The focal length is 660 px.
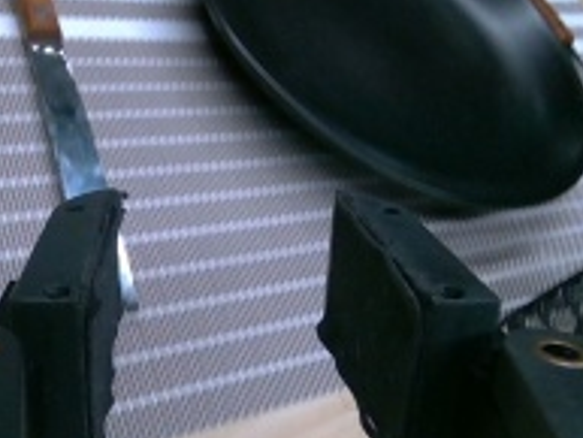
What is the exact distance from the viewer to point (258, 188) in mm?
247

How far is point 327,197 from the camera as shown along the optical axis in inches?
10.35

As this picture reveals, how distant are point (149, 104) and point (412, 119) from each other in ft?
0.41

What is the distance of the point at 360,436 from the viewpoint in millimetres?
214

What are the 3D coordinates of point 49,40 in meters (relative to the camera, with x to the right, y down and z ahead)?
(-0.089, -0.066, 0.230)

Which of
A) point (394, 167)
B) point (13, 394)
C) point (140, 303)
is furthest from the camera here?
point (394, 167)

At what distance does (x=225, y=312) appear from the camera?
8.32 inches

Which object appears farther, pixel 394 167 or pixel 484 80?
pixel 484 80

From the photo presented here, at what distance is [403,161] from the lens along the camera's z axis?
0.27 meters

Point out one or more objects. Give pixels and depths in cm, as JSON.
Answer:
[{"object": "knife", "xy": [52, 80], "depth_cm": 22.0}]

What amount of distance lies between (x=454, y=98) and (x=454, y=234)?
3.11 inches

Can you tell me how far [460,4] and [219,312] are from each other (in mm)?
243

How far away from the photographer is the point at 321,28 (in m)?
0.31

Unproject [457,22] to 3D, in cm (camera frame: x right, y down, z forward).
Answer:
(8.5, -10.3, 36.4)

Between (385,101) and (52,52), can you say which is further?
(385,101)

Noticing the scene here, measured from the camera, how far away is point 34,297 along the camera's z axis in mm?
72

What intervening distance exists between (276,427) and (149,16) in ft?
0.56

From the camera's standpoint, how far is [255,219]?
23.9 cm
